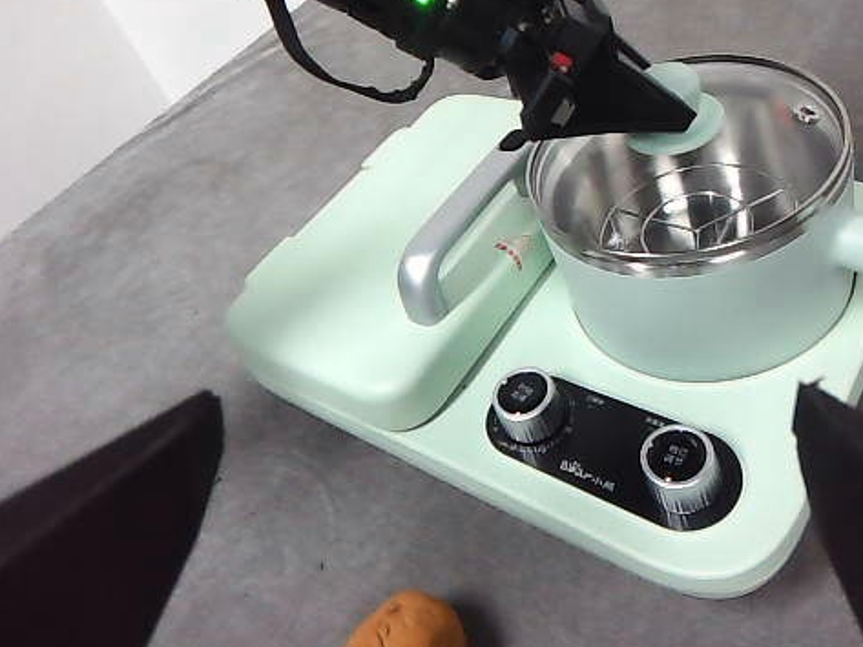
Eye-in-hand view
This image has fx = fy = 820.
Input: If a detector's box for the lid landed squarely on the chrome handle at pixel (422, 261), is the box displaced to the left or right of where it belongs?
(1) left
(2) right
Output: 1
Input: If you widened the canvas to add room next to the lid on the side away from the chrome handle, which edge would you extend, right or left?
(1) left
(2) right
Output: 2
